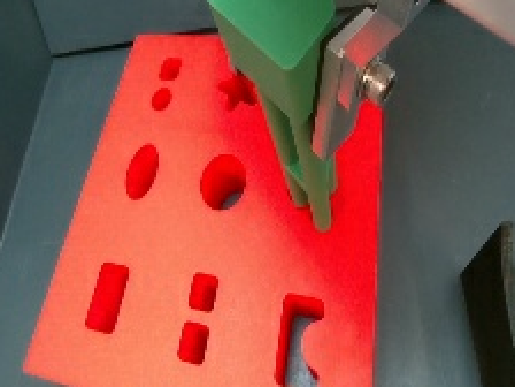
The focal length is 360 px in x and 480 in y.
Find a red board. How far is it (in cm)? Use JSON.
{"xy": [171, 298], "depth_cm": 24.5}
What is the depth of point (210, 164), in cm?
28.1
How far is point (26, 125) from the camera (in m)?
0.39
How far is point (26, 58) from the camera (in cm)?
39.6
